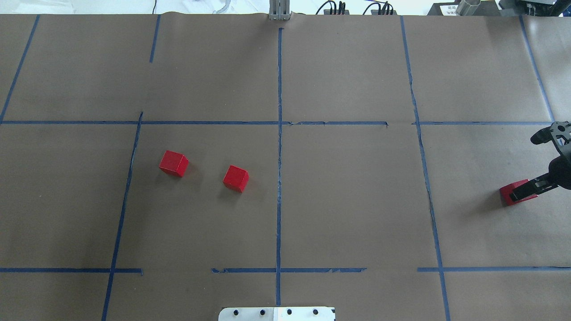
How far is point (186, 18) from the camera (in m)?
1.028
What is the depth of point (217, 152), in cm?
86.3
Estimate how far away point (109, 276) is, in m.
0.744
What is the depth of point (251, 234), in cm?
78.5
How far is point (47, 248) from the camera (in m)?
0.764
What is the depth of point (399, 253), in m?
0.772
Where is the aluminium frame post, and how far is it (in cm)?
(279, 10), 99.3 cm
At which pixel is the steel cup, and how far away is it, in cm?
(465, 7), 107.5 cm
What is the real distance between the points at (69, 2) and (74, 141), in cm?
68.1
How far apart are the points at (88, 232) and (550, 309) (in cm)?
113.4
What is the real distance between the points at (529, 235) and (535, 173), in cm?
17.9
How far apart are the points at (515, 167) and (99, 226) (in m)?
1.115
